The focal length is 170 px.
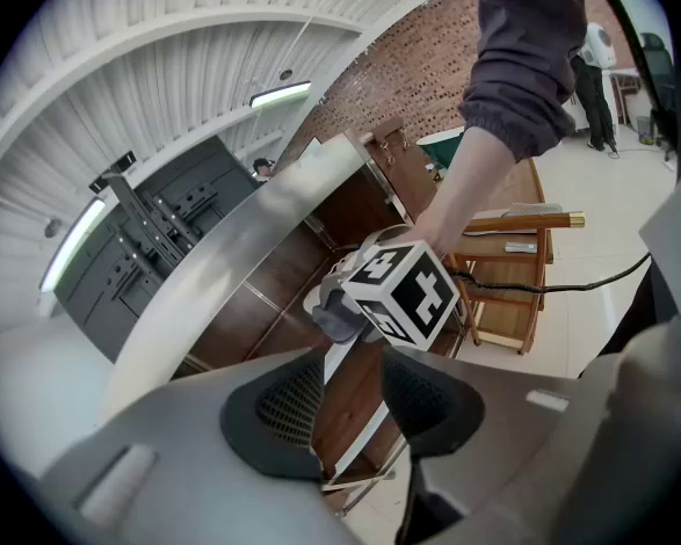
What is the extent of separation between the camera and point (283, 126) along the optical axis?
356.0 cm

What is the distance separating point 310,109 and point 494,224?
4434mm

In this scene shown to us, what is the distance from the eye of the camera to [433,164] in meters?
2.183

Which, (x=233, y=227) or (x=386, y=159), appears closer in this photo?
(x=233, y=227)

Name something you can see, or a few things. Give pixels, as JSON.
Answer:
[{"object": "slipper", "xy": [327, 309]}]

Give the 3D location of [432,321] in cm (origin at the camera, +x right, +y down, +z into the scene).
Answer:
(8.4, 4.7, 14.8)

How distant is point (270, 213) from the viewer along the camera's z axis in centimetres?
24.6

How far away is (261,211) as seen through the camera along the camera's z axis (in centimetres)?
23.9

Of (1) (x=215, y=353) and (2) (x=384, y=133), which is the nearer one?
(2) (x=384, y=133)

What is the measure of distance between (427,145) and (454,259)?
7.933ft

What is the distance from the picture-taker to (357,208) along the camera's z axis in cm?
49.3

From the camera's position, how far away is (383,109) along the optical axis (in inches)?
89.26

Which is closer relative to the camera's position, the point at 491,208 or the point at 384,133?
the point at 384,133

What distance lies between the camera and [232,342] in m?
0.592

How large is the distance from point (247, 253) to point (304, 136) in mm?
4789

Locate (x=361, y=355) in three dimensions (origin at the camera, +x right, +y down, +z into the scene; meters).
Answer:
(0.078, 0.323, 0.644)

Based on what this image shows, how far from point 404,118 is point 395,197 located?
3143mm

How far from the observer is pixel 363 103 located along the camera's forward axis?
7.693 ft
